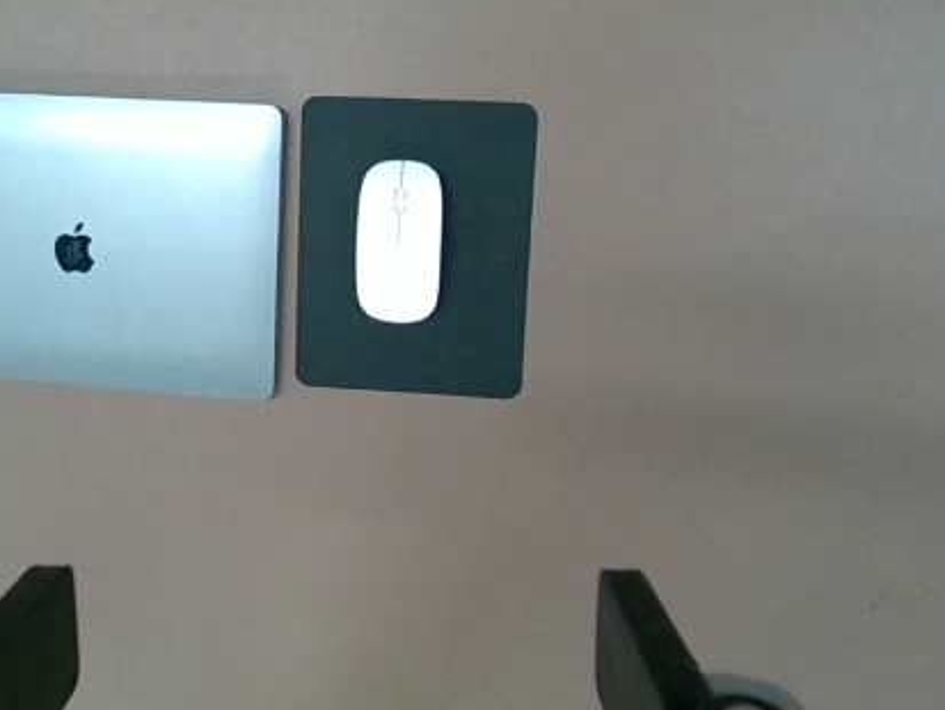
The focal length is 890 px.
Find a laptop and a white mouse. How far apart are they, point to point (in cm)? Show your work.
Laptop: at (76, 241), depth ≈ 64.3 cm
White mouse: at (401, 202), depth ≈ 61.8 cm
Offset in the image plane ≈ 23.7 cm
Depth offset = 64.3 - 61.8 = 2.5 cm
Distance = √(offset in the image plane² + depth offset²) = √(23.7² + 2.5²) = 23.8 cm
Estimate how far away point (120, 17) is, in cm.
62.4
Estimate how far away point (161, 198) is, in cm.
63.1
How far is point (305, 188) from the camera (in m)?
0.629
